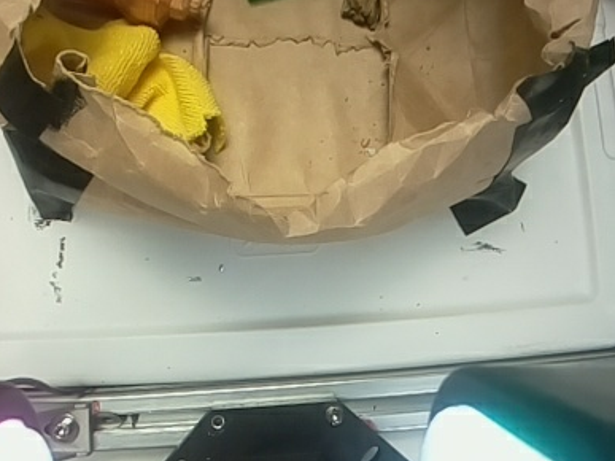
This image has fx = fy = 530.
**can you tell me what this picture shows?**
an open brown paper bag with a crumpled yellow textured item inside is taped to a scuffed white surface, with parts of a gripper along the bottom edge.

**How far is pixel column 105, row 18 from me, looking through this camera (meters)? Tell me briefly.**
The camera is 0.281m from pixel column 105, row 18.

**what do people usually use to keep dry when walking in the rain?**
an umbrella or raincoat

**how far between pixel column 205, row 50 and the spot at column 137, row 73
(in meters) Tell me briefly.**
Estimated: 0.049m.

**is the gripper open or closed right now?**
it looks open

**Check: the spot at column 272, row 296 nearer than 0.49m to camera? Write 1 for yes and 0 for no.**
1

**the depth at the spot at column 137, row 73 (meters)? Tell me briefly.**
It's about 0.262m away.

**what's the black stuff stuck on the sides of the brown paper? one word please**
tape

